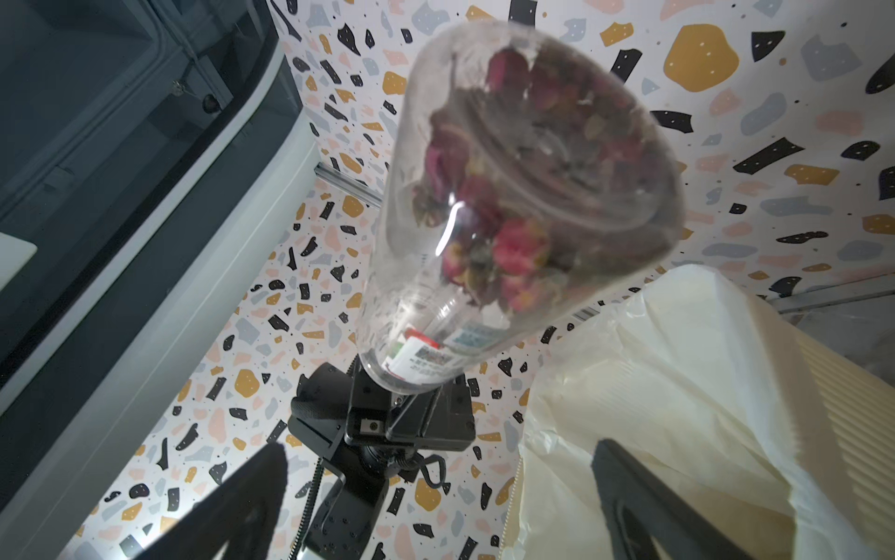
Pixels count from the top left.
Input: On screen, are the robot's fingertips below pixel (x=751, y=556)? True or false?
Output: False.
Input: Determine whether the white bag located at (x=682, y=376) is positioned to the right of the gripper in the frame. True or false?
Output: True.
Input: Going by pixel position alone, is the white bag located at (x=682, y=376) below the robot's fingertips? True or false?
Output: False.
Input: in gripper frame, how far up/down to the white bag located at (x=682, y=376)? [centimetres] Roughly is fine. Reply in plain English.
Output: The gripper's vertical error to the white bag located at (x=682, y=376), expressed in its own frame, is 10 centimetres down.
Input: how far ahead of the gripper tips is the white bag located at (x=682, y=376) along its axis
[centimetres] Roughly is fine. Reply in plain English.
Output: The approach-axis offset between the TCP and the white bag located at (x=682, y=376) is 15 centimetres.
